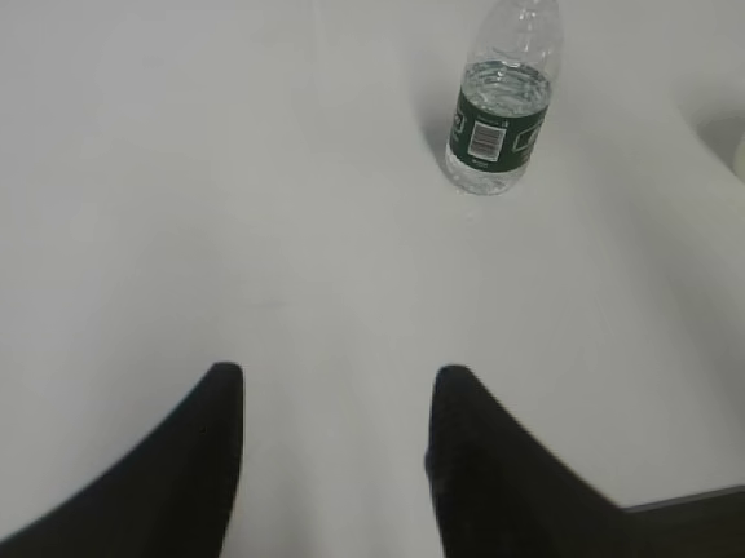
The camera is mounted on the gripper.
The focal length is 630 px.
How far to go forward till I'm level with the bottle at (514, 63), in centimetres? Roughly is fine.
29 cm.
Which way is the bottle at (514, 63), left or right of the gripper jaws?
Right!
